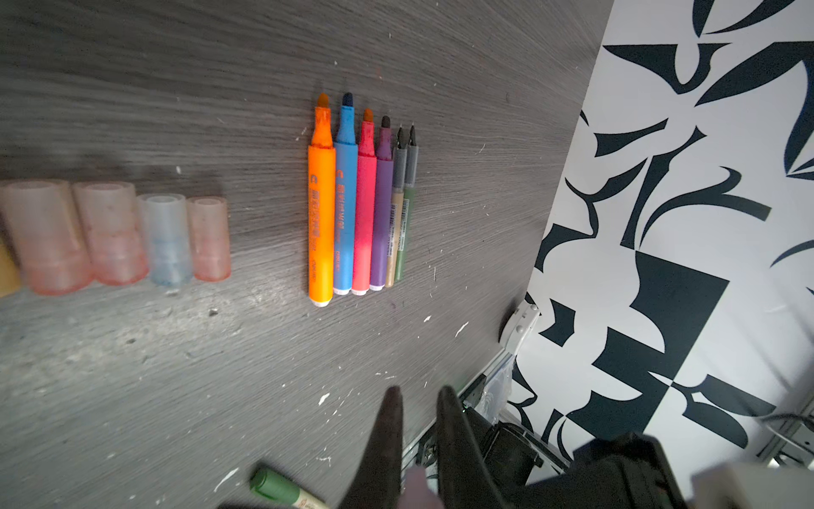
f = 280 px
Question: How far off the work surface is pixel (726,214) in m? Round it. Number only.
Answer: 0.25

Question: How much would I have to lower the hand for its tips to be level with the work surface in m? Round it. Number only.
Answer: 0.12

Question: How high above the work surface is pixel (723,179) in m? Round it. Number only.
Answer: 0.23

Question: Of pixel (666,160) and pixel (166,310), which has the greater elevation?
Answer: pixel (666,160)

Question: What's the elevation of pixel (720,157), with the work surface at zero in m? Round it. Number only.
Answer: 0.21

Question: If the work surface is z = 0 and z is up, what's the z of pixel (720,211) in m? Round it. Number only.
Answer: 0.24

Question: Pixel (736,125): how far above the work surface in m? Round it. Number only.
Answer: 0.21

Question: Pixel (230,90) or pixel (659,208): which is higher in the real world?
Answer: pixel (659,208)

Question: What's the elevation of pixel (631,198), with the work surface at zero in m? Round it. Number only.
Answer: 0.12

